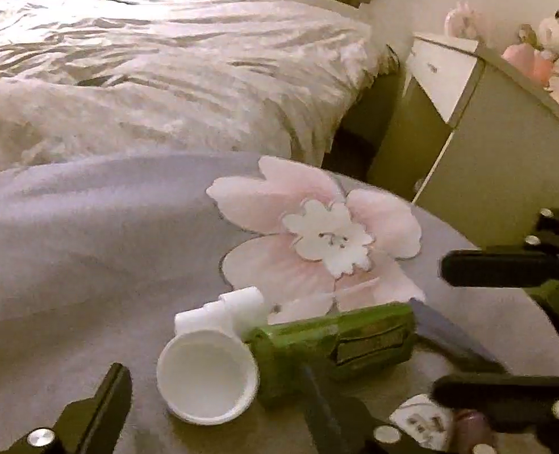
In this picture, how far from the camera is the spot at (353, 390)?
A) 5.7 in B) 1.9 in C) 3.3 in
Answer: A
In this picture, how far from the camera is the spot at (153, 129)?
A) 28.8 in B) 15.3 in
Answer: B
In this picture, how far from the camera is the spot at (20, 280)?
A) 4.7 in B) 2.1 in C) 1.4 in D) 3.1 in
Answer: A
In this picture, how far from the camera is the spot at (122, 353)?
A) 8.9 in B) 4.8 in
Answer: B
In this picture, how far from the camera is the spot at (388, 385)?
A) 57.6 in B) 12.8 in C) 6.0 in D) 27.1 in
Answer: C
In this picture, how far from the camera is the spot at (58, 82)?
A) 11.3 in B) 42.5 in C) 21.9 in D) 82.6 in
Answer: C
